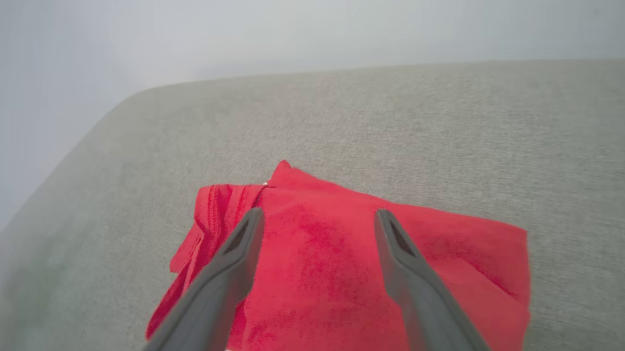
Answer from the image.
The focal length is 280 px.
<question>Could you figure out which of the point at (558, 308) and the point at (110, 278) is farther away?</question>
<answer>The point at (110, 278)</answer>
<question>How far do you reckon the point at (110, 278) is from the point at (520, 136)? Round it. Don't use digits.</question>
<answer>Thirty-nine centimetres</answer>
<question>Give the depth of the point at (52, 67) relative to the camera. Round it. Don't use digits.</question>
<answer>Seventy-four centimetres</answer>
